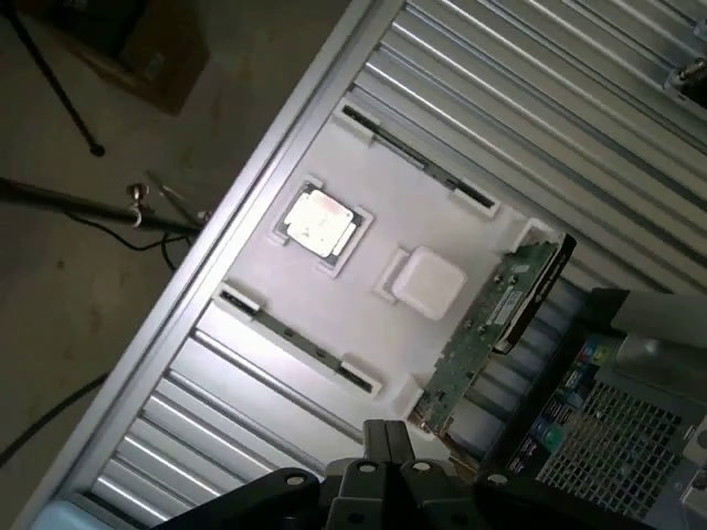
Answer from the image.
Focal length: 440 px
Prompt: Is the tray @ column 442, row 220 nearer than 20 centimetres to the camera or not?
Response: No

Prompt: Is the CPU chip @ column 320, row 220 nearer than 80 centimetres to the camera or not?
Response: Yes

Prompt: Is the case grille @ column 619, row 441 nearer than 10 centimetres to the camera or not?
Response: No

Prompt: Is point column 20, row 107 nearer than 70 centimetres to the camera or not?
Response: No

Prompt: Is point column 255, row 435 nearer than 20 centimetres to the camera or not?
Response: No

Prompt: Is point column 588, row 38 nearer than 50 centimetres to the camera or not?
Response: Yes

